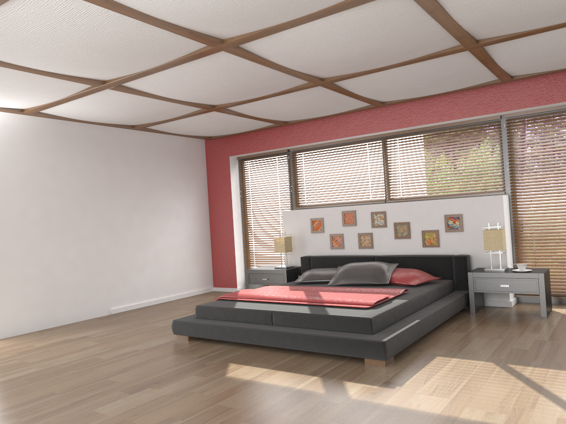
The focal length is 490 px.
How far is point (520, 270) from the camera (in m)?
4.869
